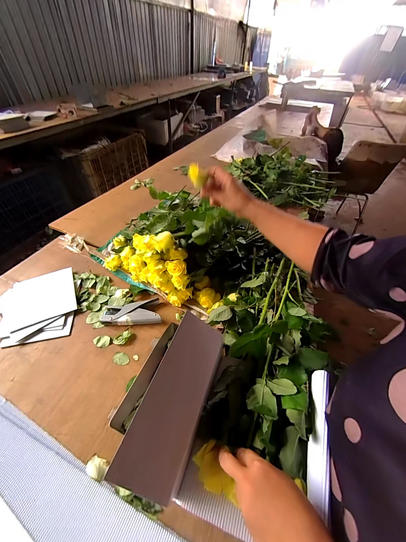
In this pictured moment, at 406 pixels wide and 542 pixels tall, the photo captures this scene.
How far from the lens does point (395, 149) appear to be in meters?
1.44

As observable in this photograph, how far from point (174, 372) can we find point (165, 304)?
0.20 metres

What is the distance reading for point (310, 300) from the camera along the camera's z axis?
0.63 m

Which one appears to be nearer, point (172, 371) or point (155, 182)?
point (172, 371)

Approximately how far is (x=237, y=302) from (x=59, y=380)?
1.397 feet

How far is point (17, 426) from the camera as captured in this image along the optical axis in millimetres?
405

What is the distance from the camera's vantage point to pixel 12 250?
5.729 ft

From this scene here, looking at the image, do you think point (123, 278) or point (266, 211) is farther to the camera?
point (123, 278)

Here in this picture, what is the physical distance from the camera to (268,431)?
0.29 meters

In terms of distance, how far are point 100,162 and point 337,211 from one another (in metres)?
2.62

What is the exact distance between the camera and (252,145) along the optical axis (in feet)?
4.39

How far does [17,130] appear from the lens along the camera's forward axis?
1.58 meters

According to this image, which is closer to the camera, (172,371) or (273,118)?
(172,371)

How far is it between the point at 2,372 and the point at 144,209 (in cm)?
70.6

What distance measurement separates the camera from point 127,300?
604 mm

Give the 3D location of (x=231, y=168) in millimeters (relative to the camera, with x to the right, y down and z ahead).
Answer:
(144, -519, 1084)

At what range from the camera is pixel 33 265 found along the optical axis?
0.71 m

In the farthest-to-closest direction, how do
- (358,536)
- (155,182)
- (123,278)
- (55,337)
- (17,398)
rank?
1. (155,182)
2. (123,278)
3. (55,337)
4. (17,398)
5. (358,536)

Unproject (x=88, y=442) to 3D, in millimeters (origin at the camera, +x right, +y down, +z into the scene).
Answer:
(-211, 316, 394)

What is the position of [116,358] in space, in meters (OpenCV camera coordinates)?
(-0.201, 0.203, 0.499)

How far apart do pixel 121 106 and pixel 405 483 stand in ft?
9.86

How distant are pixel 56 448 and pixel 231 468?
34.6 centimetres

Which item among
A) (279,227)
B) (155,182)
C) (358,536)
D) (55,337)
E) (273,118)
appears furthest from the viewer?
(273,118)
